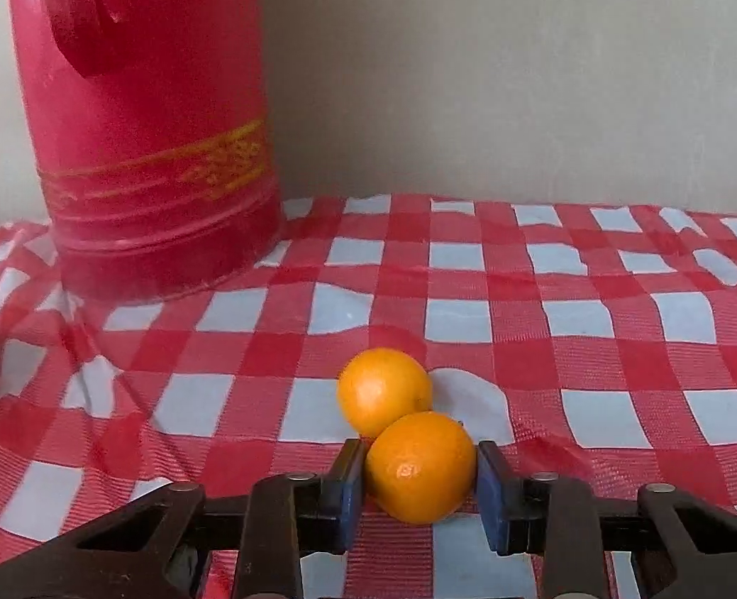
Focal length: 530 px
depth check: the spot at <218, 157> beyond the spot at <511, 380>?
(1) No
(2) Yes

2

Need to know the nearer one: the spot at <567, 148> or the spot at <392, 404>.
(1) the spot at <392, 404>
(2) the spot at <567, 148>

1

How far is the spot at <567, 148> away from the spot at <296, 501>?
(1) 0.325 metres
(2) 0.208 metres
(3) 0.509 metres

1

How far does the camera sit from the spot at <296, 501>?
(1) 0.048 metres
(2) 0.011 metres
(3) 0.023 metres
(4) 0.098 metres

4

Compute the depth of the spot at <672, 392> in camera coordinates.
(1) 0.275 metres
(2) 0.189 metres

2

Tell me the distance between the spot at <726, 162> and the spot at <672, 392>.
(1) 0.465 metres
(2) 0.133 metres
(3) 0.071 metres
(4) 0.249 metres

4

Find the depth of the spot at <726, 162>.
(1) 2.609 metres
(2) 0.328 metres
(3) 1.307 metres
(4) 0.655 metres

2

